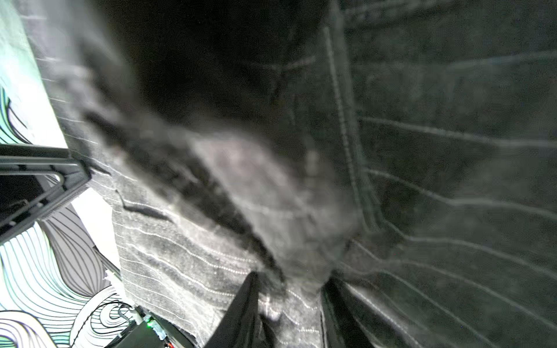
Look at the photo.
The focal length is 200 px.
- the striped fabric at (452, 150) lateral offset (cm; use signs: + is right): 4
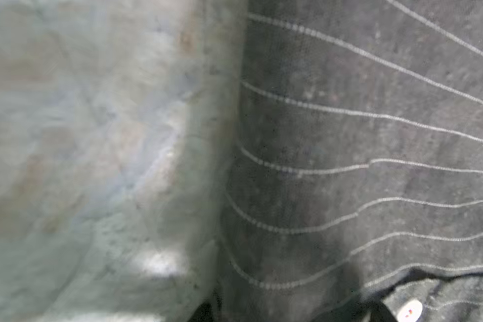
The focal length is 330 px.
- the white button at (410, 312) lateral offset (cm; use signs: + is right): 5
